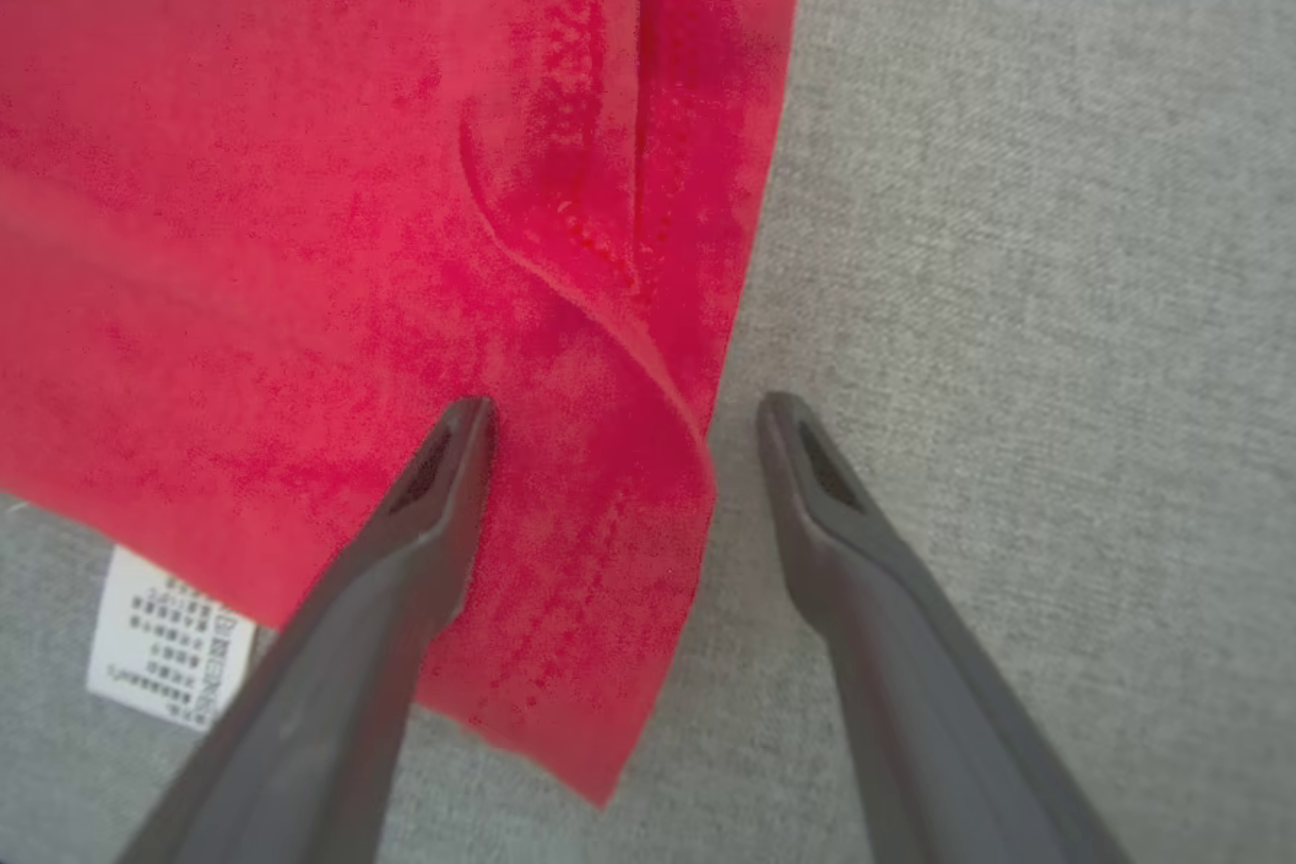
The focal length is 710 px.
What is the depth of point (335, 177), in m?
0.11
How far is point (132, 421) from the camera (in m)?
0.11
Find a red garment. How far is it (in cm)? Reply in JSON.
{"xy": [228, 171], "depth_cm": 11.4}
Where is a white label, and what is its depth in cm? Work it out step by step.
Pixel: (170, 649)
Edge pixels: (143, 712), (189, 587)
Size in the image = √((189 - 143)² + (712 - 587)²) = 133 px
True size ≈ 1.9 cm
Depth = focal length · true size / size in the image = 710 · 1.9 / 133 = 10.1 cm
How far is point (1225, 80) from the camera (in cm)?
10.5
